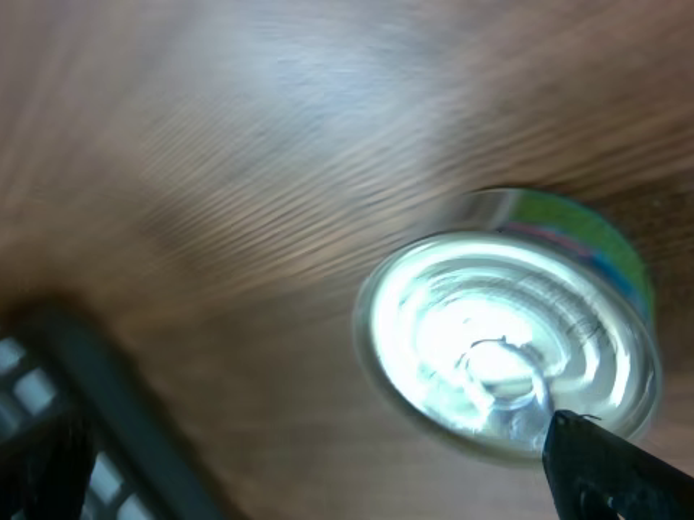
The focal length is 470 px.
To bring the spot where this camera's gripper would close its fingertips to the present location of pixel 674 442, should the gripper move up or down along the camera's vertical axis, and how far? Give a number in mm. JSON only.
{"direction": "down", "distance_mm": 21}

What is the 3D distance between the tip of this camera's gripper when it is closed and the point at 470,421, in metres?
0.057

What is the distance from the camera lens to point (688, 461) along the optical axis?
14.9cm

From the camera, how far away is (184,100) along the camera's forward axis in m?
0.177

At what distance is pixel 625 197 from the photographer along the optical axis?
0.122 m

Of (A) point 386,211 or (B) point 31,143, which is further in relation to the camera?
(B) point 31,143

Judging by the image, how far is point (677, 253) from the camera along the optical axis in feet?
0.404

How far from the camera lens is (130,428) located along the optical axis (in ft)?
1.014

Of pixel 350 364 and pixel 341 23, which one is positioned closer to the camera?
pixel 341 23

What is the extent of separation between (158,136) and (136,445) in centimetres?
22.1

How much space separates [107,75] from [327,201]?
0.112 metres

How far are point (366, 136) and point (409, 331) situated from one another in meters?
0.062

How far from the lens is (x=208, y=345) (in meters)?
0.249

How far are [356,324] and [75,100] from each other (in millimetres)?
164

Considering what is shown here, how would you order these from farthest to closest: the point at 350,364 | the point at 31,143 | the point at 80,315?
the point at 80,315 → the point at 31,143 → the point at 350,364

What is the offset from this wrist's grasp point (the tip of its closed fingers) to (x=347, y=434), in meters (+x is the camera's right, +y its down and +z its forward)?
(0.006, 0.049, 0.131)

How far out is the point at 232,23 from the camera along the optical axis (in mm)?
152

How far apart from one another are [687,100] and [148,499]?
34.5 centimetres

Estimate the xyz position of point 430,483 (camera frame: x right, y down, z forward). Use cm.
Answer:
(3.7, 10.1, 21.4)

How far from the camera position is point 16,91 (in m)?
0.227

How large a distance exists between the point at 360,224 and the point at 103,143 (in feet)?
0.442

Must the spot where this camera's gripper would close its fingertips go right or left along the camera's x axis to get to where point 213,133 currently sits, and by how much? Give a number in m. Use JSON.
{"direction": "left", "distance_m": 0.046}

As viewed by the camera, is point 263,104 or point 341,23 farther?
point 263,104

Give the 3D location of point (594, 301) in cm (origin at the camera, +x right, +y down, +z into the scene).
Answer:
(5.4, 0.9, 10.6)

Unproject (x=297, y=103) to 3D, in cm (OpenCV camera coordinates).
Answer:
(-1.7, -5.2, 15.5)

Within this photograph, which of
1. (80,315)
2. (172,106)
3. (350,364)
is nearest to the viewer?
(172,106)

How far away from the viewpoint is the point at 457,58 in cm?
12.5
